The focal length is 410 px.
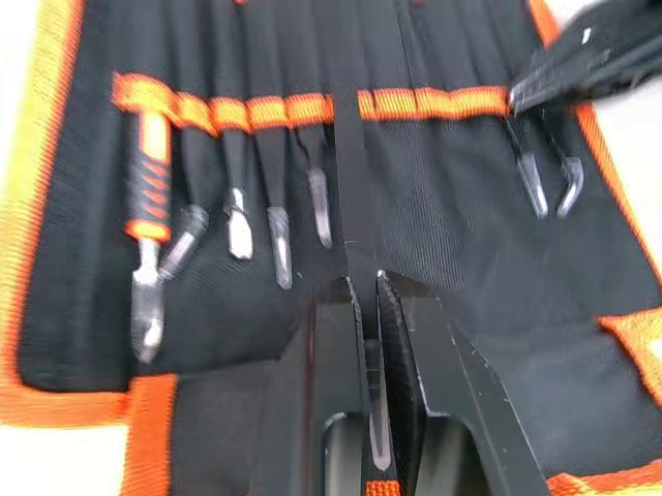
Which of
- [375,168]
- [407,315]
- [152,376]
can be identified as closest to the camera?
[407,315]

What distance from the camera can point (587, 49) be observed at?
14.8 cm

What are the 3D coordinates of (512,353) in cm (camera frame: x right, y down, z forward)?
(5.8, 3.4, 12.9)

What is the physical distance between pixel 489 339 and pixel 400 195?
57 millimetres

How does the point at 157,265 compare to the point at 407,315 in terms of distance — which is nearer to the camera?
the point at 407,315

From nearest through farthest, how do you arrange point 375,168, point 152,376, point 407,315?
point 407,315, point 152,376, point 375,168

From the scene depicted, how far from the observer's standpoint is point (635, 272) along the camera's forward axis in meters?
0.142

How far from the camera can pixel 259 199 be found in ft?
0.459

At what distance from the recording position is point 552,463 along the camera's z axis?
11.8 cm

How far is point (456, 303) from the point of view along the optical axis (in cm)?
13.4

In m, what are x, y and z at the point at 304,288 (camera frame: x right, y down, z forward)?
(-0.008, 0.013, 0.131)

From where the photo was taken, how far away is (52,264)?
119 mm

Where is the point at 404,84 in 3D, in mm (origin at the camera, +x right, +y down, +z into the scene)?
(30, -66, 164)

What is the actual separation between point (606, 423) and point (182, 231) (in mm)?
144

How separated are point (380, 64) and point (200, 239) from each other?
0.331 ft

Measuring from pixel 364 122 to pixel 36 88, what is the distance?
0.112m

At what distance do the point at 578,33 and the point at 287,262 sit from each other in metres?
0.139

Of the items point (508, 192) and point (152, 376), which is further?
point (508, 192)

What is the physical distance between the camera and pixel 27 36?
15.0 centimetres

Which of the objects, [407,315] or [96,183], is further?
[96,183]

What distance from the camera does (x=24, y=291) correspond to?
117 millimetres

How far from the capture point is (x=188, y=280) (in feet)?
0.413

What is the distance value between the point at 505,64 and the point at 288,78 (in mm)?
94
